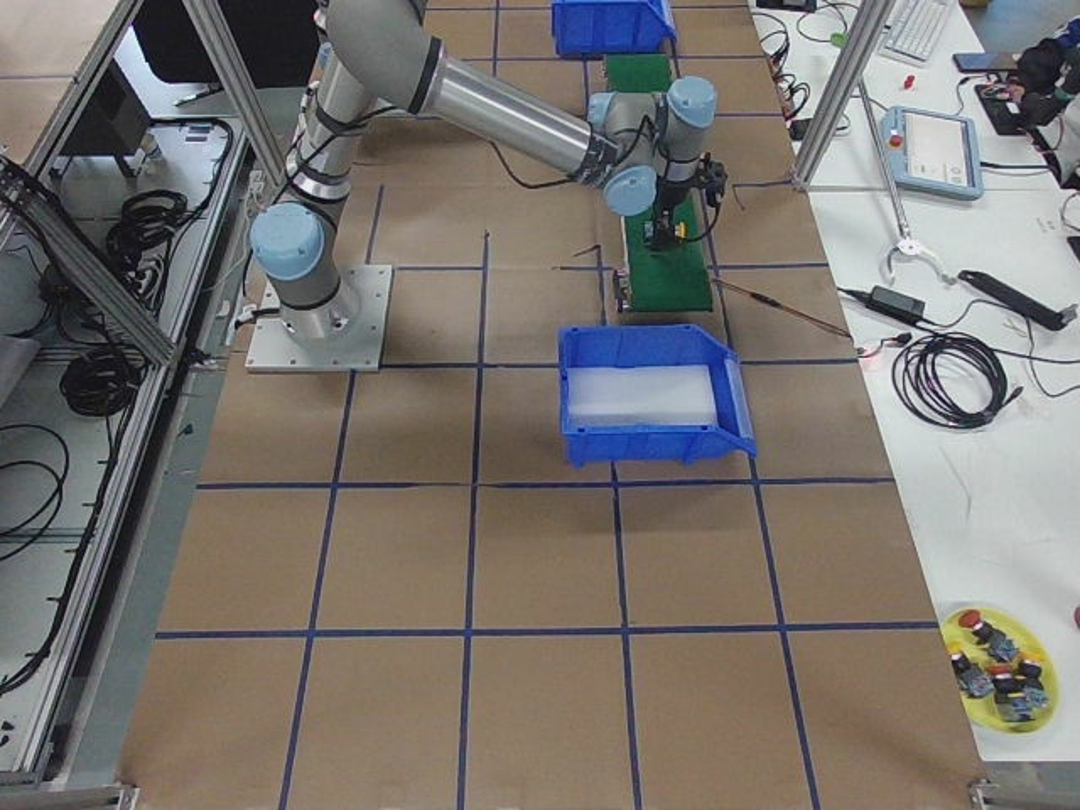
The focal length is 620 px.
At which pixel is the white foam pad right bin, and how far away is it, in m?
(599, 395), 1.114 m
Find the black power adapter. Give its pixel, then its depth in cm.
(888, 299), 132.7 cm
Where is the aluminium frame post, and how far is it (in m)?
(864, 34), 1.099 m
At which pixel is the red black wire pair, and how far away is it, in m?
(768, 302), 1.244 m
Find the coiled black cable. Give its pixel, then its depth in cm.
(915, 373), 124.4 cm
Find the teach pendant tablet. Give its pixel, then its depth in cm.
(935, 152), 152.7 cm
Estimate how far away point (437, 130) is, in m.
1.512
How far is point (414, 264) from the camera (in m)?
1.307
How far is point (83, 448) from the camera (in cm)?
183.5
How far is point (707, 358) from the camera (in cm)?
112.3
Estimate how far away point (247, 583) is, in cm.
98.1
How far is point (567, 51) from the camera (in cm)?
164.7
